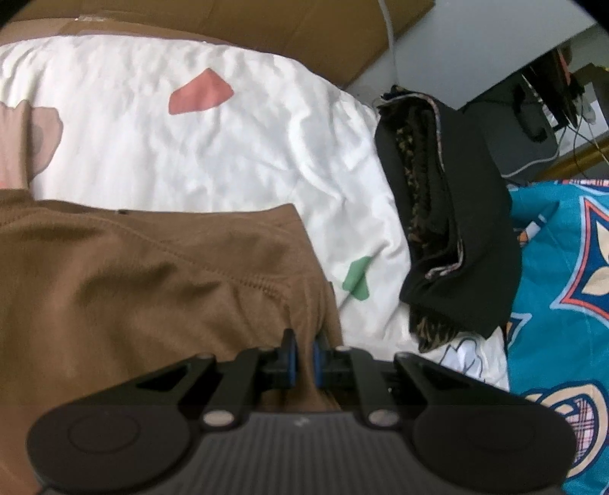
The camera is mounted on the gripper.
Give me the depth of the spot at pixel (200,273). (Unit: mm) Around 159mm.
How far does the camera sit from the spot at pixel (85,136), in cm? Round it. Around 15cm.
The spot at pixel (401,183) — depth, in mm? Around 292mm.
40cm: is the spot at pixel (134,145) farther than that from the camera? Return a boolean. False
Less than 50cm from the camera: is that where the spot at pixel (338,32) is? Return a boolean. True
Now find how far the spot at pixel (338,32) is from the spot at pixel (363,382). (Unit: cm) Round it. Around 39cm.
